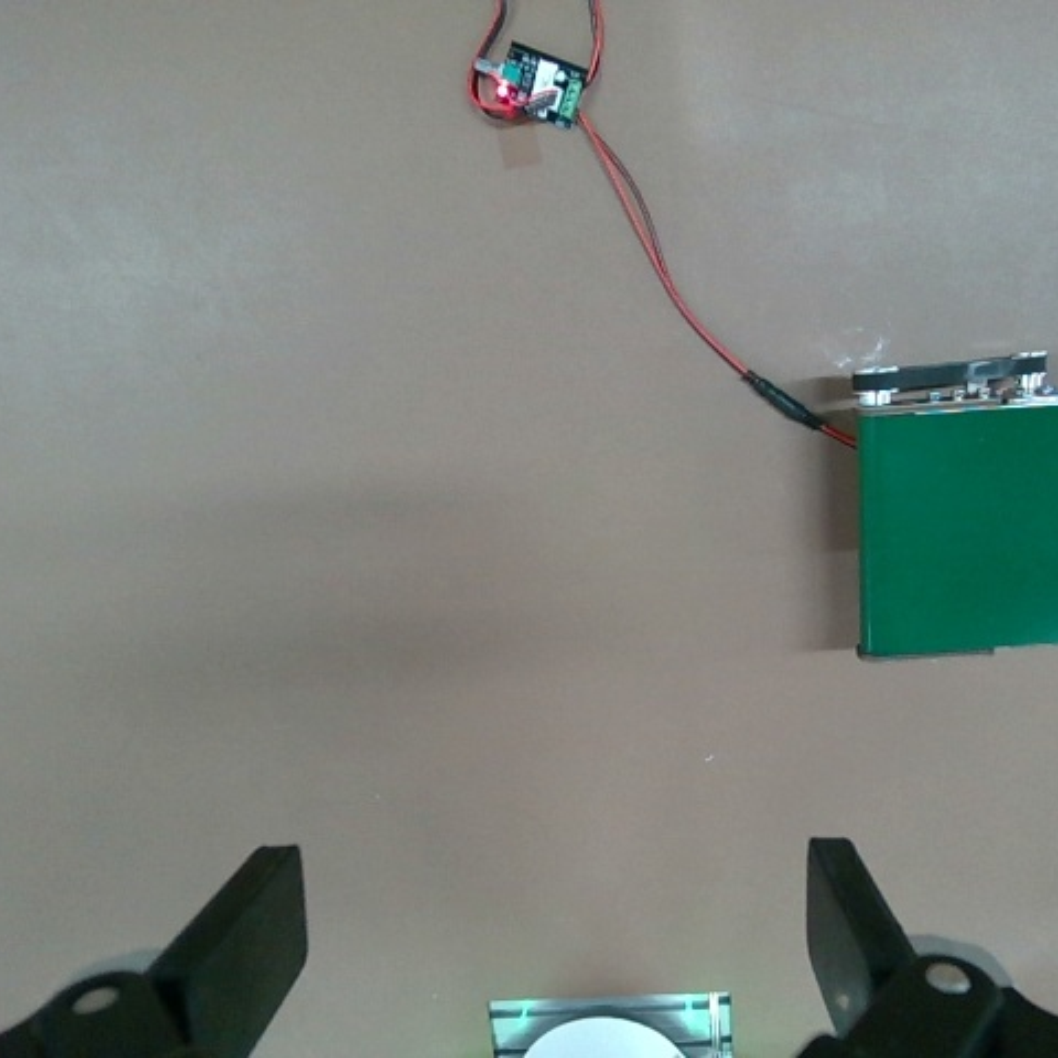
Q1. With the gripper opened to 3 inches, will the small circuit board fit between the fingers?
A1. Yes.

